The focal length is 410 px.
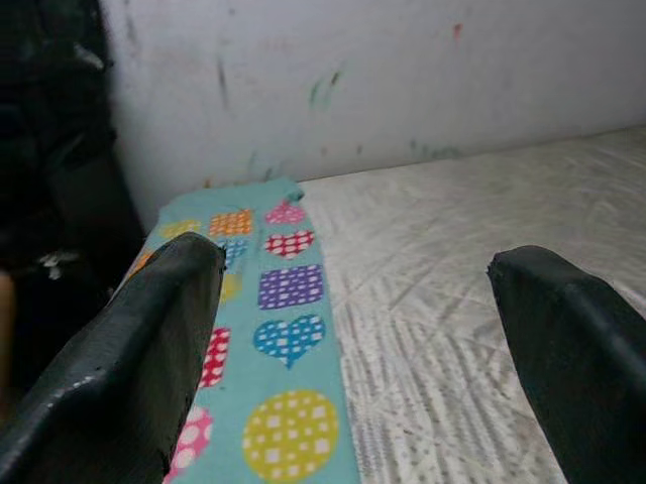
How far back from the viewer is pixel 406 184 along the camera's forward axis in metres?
1.218

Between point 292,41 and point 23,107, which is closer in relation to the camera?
point 23,107

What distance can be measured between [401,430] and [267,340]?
0.274 m

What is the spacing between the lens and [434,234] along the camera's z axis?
938 millimetres

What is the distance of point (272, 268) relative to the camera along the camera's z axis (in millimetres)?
906

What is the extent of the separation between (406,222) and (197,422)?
64.9cm

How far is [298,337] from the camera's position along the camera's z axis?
0.703 metres

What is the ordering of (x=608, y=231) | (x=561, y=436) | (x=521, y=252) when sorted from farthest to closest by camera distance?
(x=608, y=231), (x=521, y=252), (x=561, y=436)

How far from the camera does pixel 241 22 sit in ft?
3.850

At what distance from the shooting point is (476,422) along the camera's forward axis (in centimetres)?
51.8

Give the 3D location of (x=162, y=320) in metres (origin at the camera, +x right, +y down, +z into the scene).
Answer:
(-0.026, 0.013, 0.067)

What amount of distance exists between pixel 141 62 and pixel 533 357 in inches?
53.46

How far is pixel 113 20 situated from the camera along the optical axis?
44.93 inches

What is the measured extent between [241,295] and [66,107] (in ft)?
2.055

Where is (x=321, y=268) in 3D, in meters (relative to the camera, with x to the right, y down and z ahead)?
(-0.002, 0.064, 0.880)

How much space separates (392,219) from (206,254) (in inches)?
38.04

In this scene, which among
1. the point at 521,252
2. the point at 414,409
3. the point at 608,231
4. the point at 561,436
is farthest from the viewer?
the point at 608,231

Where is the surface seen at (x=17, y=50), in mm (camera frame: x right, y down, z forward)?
(-653, -404, 886)

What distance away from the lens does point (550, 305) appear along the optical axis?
3.06 inches

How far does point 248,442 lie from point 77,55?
3.366 feet

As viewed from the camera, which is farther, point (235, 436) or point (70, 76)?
point (70, 76)

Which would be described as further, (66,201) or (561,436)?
(66,201)

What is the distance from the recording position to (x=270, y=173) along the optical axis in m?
1.373
